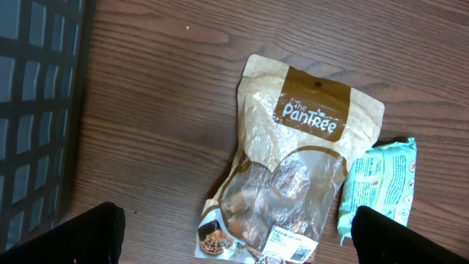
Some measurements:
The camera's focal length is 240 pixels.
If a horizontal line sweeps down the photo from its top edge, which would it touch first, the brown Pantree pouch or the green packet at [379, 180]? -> The brown Pantree pouch
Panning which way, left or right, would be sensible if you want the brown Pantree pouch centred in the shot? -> Right
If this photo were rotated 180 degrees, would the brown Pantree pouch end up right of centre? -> No
